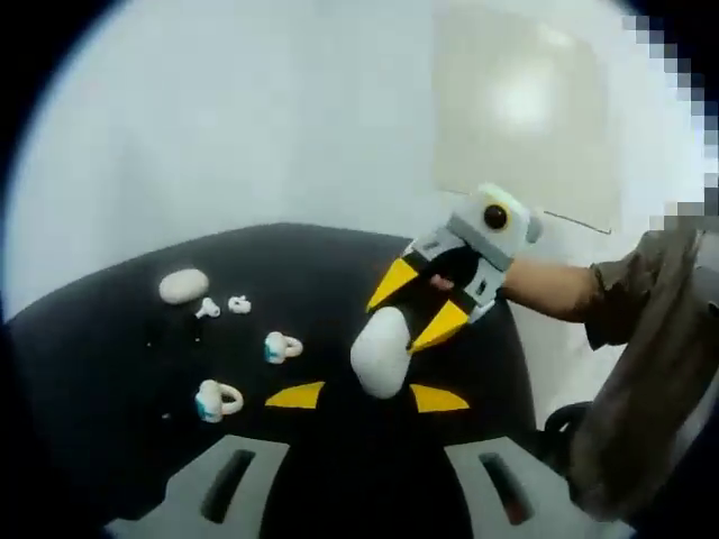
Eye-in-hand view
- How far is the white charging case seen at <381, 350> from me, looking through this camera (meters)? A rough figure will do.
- Roughly 0.12 m.
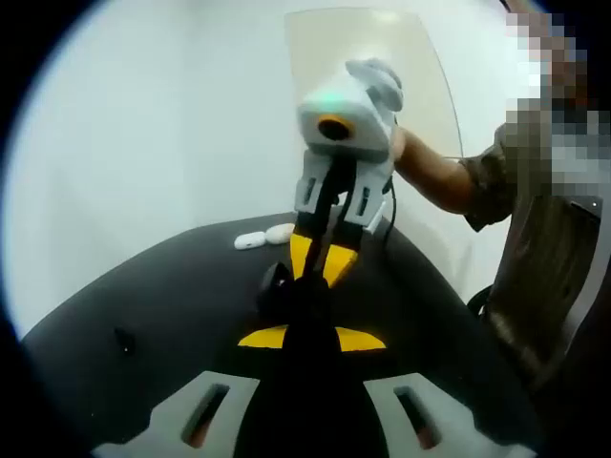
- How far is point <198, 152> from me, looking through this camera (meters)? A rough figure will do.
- Roughly 0.65 m.
